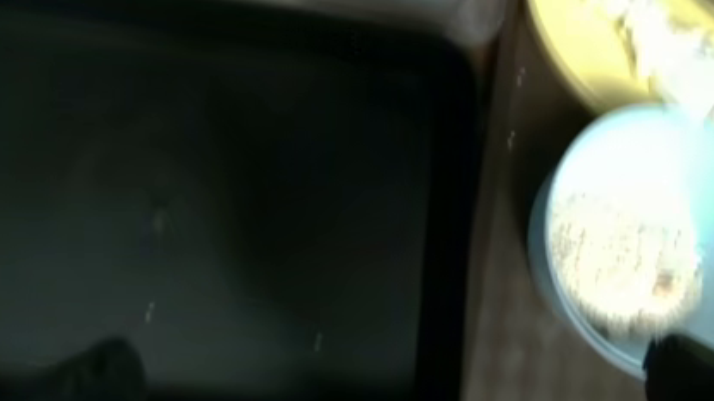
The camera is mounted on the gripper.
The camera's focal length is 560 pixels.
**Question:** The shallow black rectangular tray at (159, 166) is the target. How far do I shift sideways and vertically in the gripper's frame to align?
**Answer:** left: 10.7 cm, then down: 4.1 cm

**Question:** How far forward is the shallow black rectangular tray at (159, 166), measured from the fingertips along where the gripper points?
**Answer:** about 16.0 cm

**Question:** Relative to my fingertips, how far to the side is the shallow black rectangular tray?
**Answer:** left: 10.7 cm

